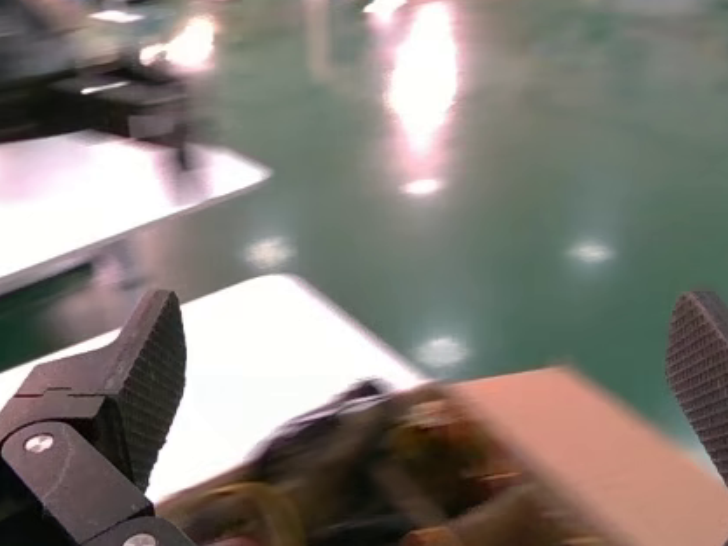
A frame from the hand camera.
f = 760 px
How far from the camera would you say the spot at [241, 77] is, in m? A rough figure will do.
4.11 metres.
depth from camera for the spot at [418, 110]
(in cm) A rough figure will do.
360 centimetres.
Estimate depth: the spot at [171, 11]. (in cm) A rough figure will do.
545 centimetres.
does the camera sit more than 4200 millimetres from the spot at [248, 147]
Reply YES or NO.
NO.
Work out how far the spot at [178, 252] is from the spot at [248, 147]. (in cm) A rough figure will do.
90 centimetres.
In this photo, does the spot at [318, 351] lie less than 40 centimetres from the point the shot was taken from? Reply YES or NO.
NO.
